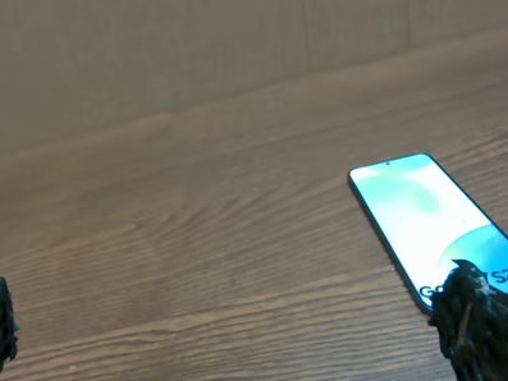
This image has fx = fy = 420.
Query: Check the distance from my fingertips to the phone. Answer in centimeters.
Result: Roughly 25.9 cm.
